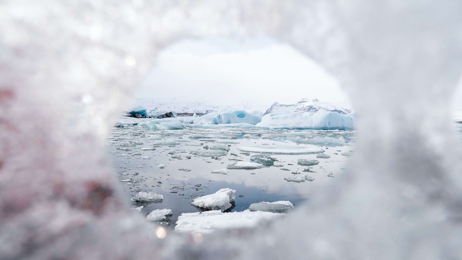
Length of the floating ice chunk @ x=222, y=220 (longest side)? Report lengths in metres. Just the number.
1.90
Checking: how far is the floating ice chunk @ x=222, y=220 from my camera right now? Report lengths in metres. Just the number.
4.94
